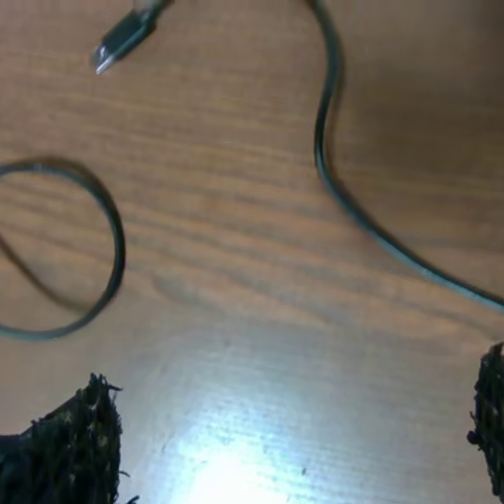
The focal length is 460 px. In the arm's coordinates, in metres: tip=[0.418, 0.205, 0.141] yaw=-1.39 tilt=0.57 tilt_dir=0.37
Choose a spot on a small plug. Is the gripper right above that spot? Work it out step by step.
Small plug: pixel (133, 28)
Spot straight below the gripper: (316, 352)
Error right in the picture ≈ -0.106 m
Error up in the picture ≈ 0.183 m
Picture right, in the arm's axes = (cos(yaw), sin(yaw)) = (cos(-1.39), sin(-1.39)) = (0.180, -0.984)
Picture up, in the arm's axes = (-sin(yaw), cos(yaw)) = (0.984, 0.180)
Move = error right * picture right + error up * picture up = -0.106 * (0.180, -0.984) + 0.183 * (0.984, 0.180) = (0.161, 0.137) m
Goal = tip + move = (0.418, 0.205) + (0.161, 0.137) = (0.579, 0.342) m
Distance to move = sqrt(0.161^2 + 0.137^2) = 0.211 m
Lined up (within 0.02 m)? 0.211 >= 0.02, so no
